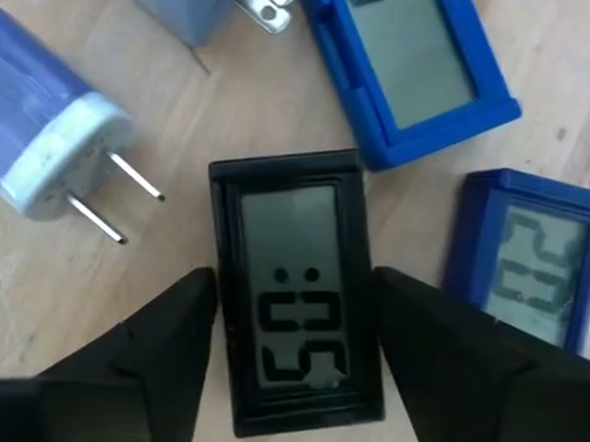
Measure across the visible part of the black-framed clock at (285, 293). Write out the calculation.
True size ≈ 3.2 cm
Edge pixels: (222, 299), (367, 286)
Size in the image = √((367 − 222)² + (299 − 286)²) = 146 px
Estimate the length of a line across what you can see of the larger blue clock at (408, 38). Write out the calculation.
True size ≈ 3.8 cm
Edge pixels: (328, 70), (477, 11)
Size in the image = √((477 − 328)² + (70 − 11)²) = 160 px
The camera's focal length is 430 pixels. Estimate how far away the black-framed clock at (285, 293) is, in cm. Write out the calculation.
Depth = focal length × true size / size in the image = 430 × 3.2 / 146 = 9.4 cm
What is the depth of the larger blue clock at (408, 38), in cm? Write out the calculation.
Depth = focal length × true size / size in the image = 430 × 3.8 / 160 = 10.2 cm
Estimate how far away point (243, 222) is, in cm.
9.4
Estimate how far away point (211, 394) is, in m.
0.111
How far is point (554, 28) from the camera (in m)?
0.120
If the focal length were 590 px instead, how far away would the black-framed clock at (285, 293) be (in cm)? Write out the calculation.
Depth = focal length × true size / size in the image = 590 × 3.2 / 146 = 12.9 cm
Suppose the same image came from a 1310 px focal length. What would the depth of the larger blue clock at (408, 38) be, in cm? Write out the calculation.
Depth = focal length × true size / size in the image = 1310 × 3.8 / 160 = 31.1 cm
